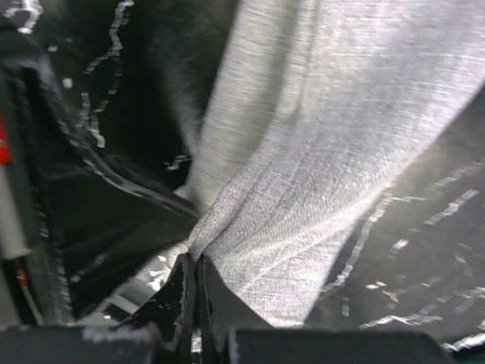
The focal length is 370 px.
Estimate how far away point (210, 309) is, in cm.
8.9
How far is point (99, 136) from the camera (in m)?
0.181
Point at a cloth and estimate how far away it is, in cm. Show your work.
Pixel: (339, 82)
Endpoints: (229, 39), (401, 171)
Apparent size = √((401 − 229)² + (171 − 39)²) = 217 px
True size ≈ 9.2 cm
Distance from the camera = focal length × true size ÷ apparent size = 370 × 9.2 ÷ 217 = 15.7 cm
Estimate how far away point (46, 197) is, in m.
0.100
